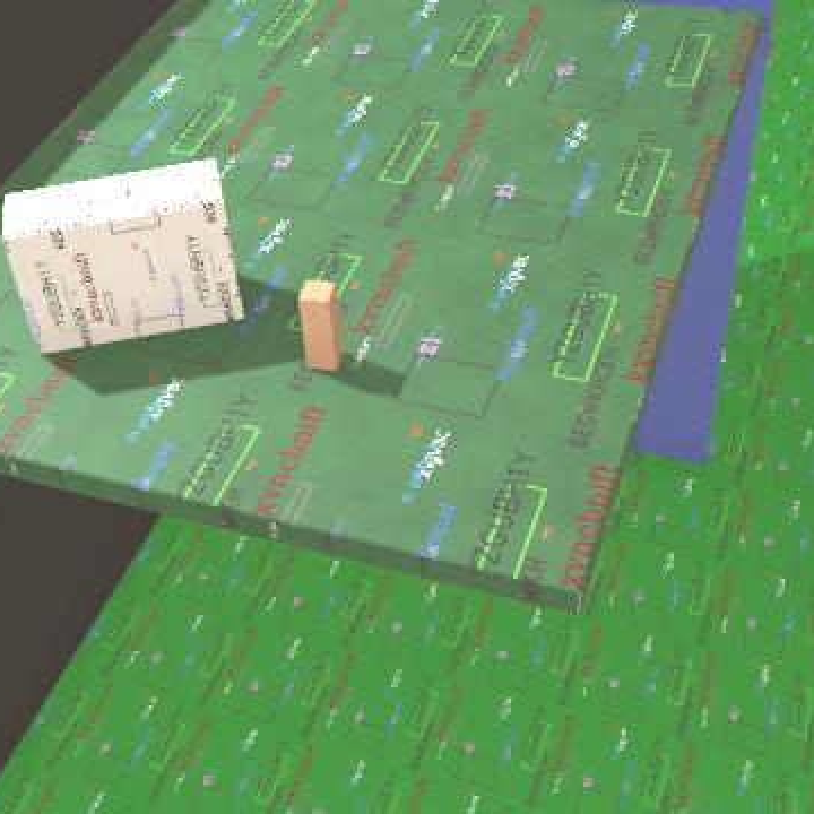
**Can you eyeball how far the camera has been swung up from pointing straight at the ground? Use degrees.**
47 deg.

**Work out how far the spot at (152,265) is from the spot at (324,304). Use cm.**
17.0 cm.

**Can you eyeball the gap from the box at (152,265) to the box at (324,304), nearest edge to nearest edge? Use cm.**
8.4 cm.

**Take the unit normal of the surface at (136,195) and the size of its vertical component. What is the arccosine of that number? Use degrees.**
0 deg.

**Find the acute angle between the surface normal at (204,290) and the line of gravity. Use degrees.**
90 deg.

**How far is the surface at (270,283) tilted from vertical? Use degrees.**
90 deg.

